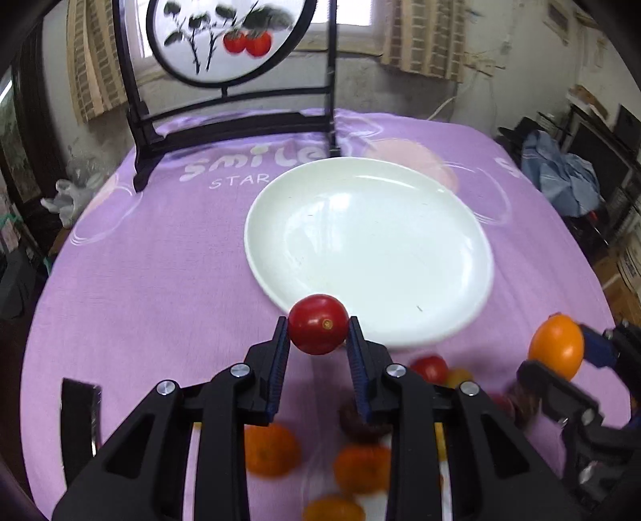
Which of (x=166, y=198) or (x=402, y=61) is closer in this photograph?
(x=166, y=198)

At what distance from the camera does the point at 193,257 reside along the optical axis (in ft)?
0.804

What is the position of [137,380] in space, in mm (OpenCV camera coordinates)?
(-164, 106, 162)

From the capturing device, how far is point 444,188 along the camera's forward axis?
0.279 meters

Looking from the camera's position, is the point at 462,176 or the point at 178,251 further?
the point at 462,176

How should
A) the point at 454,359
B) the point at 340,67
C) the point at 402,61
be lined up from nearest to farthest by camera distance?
the point at 454,359, the point at 402,61, the point at 340,67

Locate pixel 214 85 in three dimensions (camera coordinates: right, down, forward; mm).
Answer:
(-163, -286, 293)

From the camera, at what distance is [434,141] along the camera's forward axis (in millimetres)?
404

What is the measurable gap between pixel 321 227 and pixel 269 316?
11.3 cm

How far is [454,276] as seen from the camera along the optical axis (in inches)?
8.92

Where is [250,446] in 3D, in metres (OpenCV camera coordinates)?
(-0.042, 0.115, 0.121)

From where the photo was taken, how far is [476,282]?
203 millimetres

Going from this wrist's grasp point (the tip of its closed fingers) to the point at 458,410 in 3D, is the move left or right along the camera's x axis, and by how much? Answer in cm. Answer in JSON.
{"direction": "right", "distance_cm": 4.3}

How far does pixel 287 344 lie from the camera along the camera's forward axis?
0.106 meters

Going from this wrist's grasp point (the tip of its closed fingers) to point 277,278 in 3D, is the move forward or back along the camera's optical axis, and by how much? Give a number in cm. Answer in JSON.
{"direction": "forward", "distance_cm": 8.4}

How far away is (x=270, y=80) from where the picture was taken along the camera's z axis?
2.516ft

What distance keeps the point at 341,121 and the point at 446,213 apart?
30.9 centimetres

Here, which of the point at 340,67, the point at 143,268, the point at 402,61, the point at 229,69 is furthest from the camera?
the point at 340,67

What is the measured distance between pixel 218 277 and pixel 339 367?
14.3 cm

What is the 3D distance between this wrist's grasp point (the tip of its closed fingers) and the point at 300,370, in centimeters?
7.2

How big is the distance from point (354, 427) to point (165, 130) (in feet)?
2.076

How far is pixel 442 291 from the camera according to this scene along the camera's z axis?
218 millimetres

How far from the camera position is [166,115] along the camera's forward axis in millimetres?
308

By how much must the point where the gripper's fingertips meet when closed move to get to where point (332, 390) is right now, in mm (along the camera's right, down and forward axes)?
(12, 63, 41)

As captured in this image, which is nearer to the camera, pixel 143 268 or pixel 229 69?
pixel 143 268

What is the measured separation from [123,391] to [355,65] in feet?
3.694

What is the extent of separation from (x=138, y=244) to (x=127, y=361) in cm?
15.3
